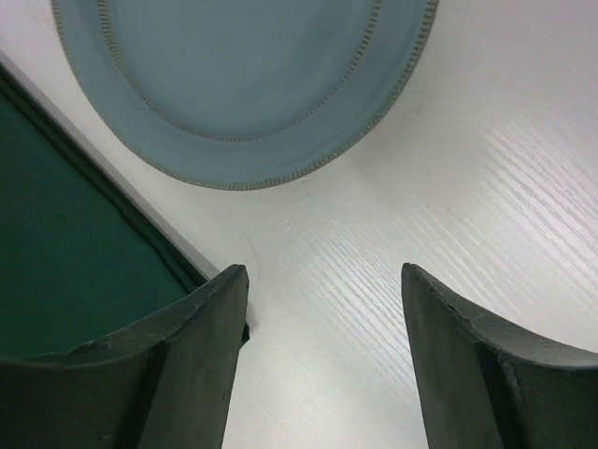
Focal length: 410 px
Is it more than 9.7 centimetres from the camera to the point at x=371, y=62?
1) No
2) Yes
2)
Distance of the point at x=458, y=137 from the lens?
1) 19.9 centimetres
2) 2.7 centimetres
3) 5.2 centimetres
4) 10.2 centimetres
1)
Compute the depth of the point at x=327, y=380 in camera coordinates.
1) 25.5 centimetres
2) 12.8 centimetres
1)
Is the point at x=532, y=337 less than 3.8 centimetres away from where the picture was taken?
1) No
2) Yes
1)
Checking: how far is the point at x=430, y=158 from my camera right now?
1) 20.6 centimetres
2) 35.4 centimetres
1)
